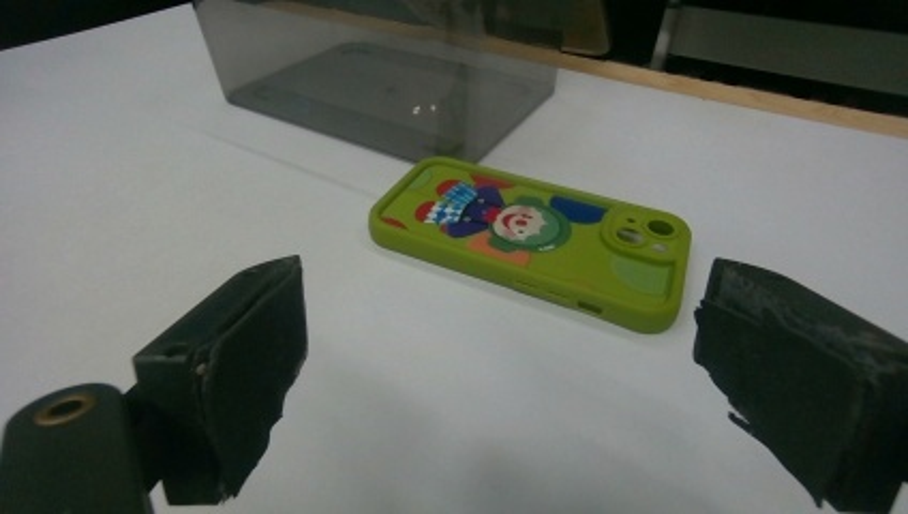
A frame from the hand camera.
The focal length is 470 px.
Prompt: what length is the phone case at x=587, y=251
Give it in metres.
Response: Around 0.149 m, longest side.

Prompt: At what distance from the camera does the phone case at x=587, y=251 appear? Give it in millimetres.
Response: I'd say 217 mm.

